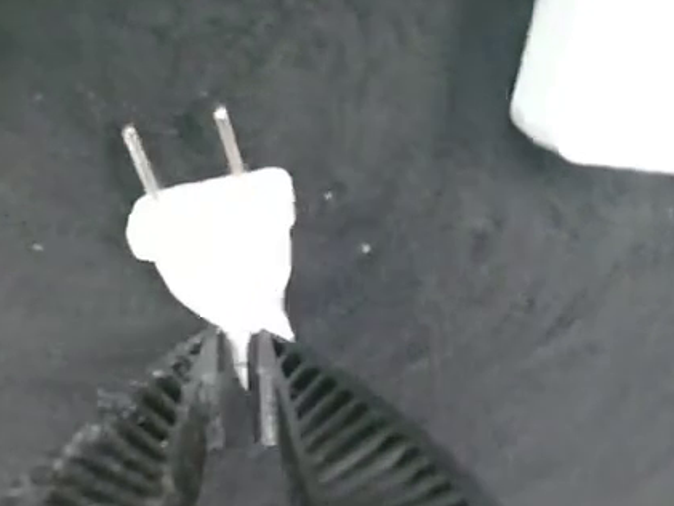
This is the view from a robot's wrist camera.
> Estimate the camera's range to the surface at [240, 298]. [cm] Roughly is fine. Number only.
11
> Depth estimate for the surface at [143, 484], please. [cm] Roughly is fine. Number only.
9
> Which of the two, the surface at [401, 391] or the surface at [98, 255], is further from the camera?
surface at [401, 391]
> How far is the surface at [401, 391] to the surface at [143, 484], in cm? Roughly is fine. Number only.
6
